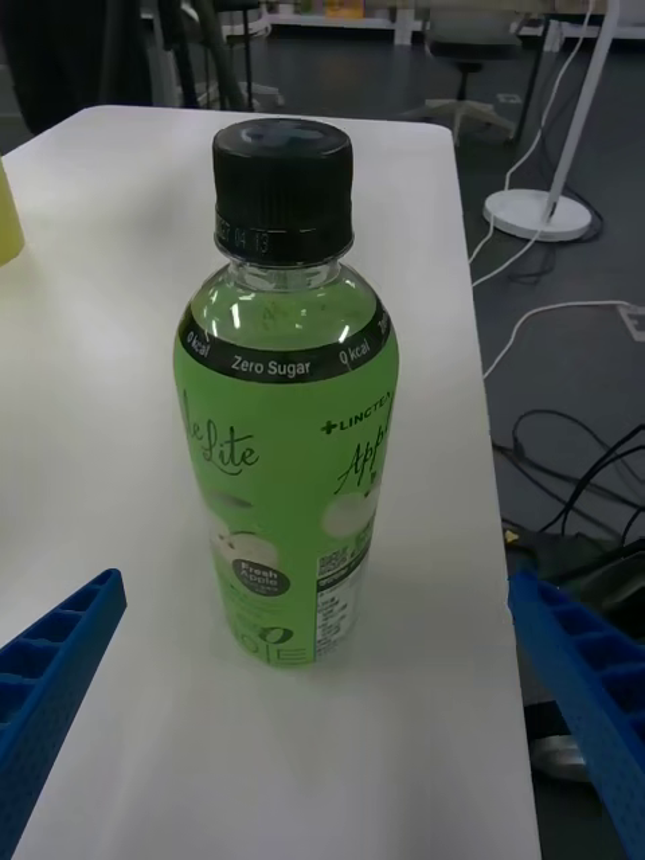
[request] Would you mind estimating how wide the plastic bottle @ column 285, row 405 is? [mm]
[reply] 58 millimetres.
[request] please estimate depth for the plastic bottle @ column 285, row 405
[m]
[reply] 0.125 metres.
